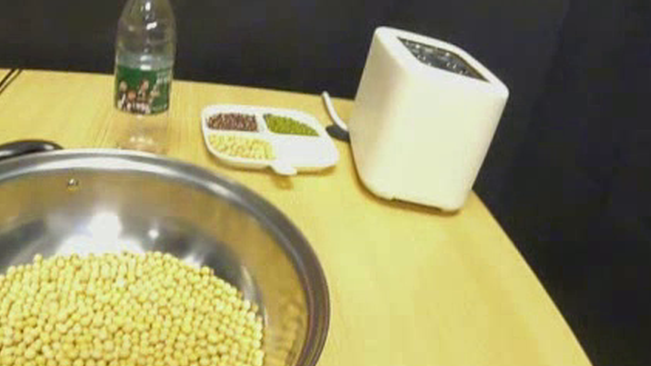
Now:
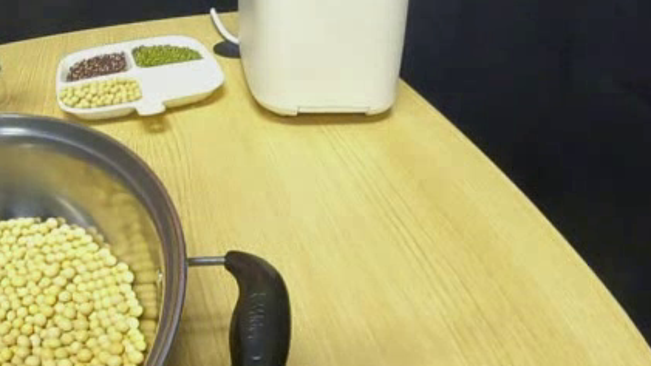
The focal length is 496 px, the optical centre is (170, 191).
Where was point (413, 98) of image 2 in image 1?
[478, 205]
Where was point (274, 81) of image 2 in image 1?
[380, 170]
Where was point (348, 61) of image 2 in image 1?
[438, 167]
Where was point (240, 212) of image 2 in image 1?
[341, 260]
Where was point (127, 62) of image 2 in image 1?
[258, 124]
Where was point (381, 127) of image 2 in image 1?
[450, 221]
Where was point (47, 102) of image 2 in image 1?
[196, 143]
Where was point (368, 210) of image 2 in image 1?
[430, 277]
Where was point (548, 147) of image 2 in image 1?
[570, 262]
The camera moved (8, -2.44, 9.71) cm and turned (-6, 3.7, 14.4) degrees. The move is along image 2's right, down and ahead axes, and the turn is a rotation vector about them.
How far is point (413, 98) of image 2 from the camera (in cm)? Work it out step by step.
In image 1: (478, 205)
Lens distortion: too large to triangulate
Estimated depth ≈ 40.5 cm
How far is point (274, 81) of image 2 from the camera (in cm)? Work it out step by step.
In image 1: (380, 170)
Lens distortion: too large to triangulate
Estimated depth ≈ 36.7 cm
